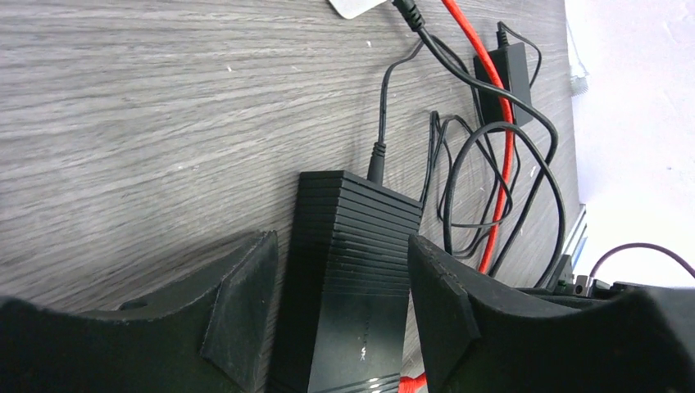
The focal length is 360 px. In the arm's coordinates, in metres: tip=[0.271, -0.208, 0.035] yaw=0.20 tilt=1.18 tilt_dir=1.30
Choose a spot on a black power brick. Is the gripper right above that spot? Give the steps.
Black power brick: at (343, 302)
Going straight down, the gripper lands at: (341, 241)
Offset right in the picture ≈ 0.001 m
Offset up in the picture ≈ -0.026 m
Picture right, in the arm's axes = (cos(yaw), sin(yaw)) = (cos(0.20), sin(0.20)) = (0.980, 0.199)
Picture up, in the arm's axes = (-sin(yaw), cos(yaw)) = (-0.199, 0.980)
Move = offset right × picture right + offset up × picture up = 0.001 × (0.980, 0.199) + (-0.026) × (-0.199, 0.980) = (0.006, -0.025) m
Target = tip + move = (0.271, -0.208) + (0.006, -0.025) = (0.277, -0.233) m
Distance to move = √(0.006² + (-0.025)²) = 0.026 m
Lined up (within 0.02 m)? 0.026 ≥ 0.02, so no
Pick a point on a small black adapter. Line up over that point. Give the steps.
Small black adapter: at (507, 56)
Going straight down, the gripper lands at: (341, 241)
Offset right in the picture ≈ 0.191 m
Offset up in the picture ≈ 0.150 m
Picture right, in the arm's axes = (cos(yaw), sin(yaw)) = (cos(0.20), sin(0.20)) = (0.980, 0.199)
Picture up, in the arm's axes = (-sin(yaw), cos(yaw)) = (-0.199, 0.980)
Move = offset right × picture right + offset up × picture up = 0.191 × (0.980, 0.199) + 0.150 × (-0.199, 0.980) = (0.157, 0.185) m
Target = tip + move = (0.271, -0.208) + (0.157, 0.185) = (0.428, -0.023) m
Distance to move = √(0.157² + 0.185²) = 0.243 m
Lined up before the move (within 0.02 m)? 0.243 ≥ 0.02, so no
